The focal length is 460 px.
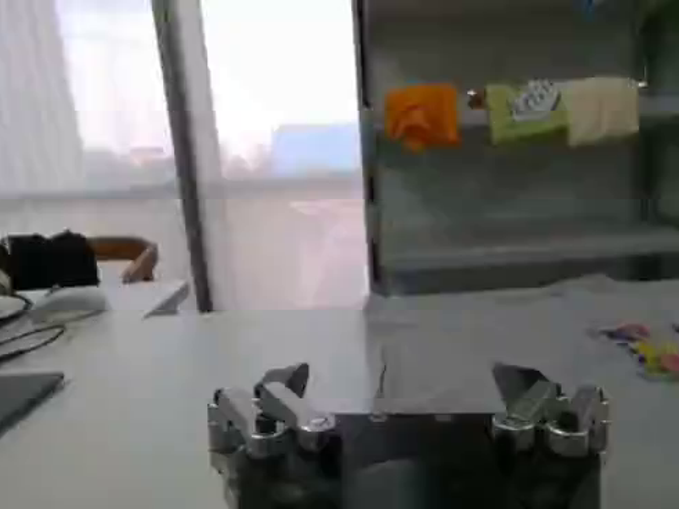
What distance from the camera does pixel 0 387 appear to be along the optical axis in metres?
0.474

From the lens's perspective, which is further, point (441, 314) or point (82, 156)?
point (82, 156)

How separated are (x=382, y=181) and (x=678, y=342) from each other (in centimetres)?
115.4

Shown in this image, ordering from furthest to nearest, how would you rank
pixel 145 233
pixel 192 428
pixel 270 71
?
pixel 145 233
pixel 270 71
pixel 192 428

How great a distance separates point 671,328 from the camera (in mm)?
487

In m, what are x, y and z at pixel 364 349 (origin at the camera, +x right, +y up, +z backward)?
(0.029, -0.107, -0.515)

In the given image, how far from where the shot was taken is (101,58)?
1766mm

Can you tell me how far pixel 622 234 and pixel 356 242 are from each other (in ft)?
3.035

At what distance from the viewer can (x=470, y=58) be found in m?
1.469

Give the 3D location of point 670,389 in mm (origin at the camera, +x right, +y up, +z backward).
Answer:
(287, -117, -370)

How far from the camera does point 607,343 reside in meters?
0.468

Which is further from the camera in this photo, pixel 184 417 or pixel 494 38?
pixel 494 38

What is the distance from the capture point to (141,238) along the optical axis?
5.625ft

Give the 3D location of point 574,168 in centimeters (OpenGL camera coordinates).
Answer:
(79.4, 29.1, -148.0)

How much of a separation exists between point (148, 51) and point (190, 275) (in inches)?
33.70

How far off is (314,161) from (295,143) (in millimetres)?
98

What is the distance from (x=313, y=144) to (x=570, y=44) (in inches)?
37.16

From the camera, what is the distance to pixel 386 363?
0.476 m

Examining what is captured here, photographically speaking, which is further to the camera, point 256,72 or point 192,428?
point 256,72

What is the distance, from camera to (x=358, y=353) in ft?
1.657

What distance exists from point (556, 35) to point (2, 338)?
1.632 metres

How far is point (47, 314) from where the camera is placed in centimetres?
71.9

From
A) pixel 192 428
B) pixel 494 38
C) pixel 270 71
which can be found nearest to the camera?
pixel 192 428
